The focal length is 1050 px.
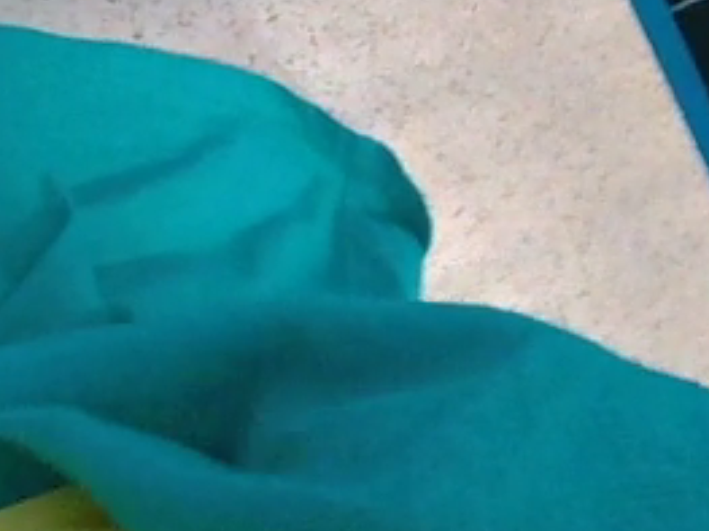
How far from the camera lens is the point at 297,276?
39.5 centimetres

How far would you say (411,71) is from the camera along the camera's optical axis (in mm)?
496

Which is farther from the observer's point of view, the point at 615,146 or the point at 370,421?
the point at 615,146

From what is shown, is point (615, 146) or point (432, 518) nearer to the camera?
point (432, 518)

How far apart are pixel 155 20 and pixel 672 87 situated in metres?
0.394

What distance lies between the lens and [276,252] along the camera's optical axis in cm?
39.3

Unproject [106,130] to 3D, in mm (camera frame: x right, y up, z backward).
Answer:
(-87, 47, -358)

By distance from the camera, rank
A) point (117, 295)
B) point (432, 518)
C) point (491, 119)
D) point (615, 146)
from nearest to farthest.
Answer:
point (432, 518), point (117, 295), point (491, 119), point (615, 146)

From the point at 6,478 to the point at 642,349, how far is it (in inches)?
19.90

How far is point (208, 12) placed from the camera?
415mm

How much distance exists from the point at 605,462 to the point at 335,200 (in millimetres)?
359

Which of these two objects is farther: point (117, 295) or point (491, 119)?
point (491, 119)

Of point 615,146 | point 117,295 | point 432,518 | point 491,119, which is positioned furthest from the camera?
point 615,146

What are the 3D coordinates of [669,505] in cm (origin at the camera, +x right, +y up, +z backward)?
(1.8, -1.4, -6.6)

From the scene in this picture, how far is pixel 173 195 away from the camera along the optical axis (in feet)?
1.213

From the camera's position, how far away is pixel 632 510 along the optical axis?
2.58 inches

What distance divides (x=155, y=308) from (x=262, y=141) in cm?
9.4

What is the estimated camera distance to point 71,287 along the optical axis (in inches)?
11.42

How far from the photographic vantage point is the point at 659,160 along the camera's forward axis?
0.631 metres

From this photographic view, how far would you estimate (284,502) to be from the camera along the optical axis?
2.73 inches

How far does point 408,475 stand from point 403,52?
44.1 cm

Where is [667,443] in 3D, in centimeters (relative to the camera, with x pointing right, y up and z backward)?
(1.9, -1.1, -7.0)

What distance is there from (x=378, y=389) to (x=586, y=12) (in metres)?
0.580
